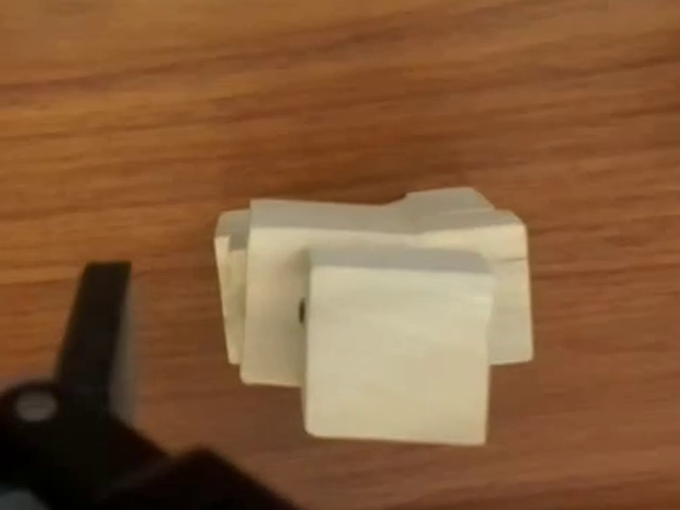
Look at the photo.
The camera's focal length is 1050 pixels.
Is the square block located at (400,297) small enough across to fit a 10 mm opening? no
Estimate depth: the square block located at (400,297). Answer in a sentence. The z-distance from the camera to the square block located at (400,297) is 0.172 m.
